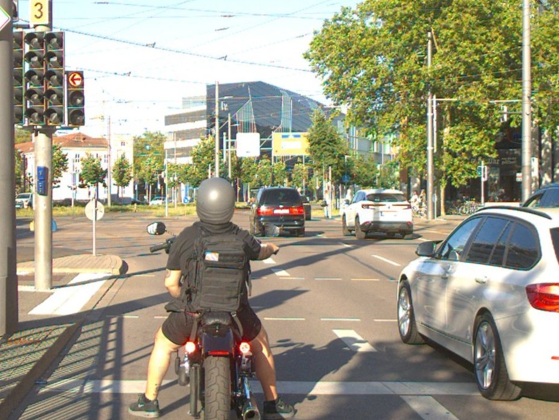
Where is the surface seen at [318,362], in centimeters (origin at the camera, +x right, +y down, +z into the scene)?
(36, 134, 906)

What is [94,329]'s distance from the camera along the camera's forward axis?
10.8 meters

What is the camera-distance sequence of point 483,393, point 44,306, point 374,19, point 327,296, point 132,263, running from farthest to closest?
point 374,19, point 132,263, point 327,296, point 44,306, point 483,393

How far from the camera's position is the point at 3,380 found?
7.17 meters

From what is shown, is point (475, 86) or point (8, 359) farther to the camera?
point (475, 86)

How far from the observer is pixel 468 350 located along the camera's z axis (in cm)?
858

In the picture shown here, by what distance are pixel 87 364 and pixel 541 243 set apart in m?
4.00

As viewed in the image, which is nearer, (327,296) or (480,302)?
(480,302)

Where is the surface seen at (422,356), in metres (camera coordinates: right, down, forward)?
(1.37, 1.34, 9.53)

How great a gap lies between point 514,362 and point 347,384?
1436 millimetres

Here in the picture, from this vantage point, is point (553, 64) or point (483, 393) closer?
point (483, 393)

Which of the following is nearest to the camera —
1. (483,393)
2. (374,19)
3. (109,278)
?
(483,393)

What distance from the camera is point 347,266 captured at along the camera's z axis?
20.9m

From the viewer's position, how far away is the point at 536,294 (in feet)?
23.1

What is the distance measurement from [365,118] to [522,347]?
6334 cm

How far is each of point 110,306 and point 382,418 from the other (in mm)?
6619

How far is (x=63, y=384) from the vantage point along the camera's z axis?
7.75m

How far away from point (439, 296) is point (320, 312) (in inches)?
141

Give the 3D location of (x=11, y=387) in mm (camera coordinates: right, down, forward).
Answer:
(-1935, 1222, 6955)

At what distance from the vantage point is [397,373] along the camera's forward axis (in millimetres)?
8568

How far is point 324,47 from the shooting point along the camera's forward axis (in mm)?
67107

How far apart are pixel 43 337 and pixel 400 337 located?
12.8 feet

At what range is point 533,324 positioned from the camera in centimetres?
693
